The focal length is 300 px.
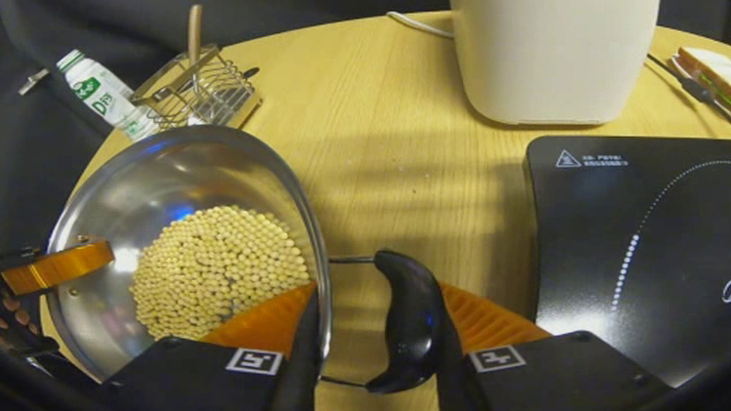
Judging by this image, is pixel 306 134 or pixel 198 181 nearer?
pixel 198 181

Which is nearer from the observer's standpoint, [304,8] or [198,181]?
[198,181]

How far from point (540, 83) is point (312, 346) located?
0.215m

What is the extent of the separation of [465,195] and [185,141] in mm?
209

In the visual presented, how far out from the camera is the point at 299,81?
34.3 centimetres

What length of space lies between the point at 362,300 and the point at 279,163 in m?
0.110

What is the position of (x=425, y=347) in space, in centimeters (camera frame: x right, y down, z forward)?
(2.1, 5.9, 9.4)

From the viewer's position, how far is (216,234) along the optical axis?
0.206 metres

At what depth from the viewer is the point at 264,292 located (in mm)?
179

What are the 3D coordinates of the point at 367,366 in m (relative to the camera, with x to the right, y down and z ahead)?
(0.001, 0.115, 0.158)

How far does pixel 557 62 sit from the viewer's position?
0.135 meters

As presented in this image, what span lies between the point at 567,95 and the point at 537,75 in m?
0.031

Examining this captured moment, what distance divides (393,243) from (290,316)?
0.105m

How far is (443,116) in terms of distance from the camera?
25.3 centimetres

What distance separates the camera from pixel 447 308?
0.112 metres

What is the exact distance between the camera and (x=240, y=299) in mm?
180

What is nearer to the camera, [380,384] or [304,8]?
[380,384]

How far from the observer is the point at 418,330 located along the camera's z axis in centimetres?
9.9

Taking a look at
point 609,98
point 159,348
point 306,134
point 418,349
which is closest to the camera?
point 159,348

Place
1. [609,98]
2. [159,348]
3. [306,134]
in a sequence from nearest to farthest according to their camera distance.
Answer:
[159,348], [609,98], [306,134]

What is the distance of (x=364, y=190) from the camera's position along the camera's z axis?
23.1 centimetres

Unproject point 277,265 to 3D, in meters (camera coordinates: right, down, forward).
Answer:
(-0.058, 0.045, 0.187)

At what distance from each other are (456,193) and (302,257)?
11.9 cm
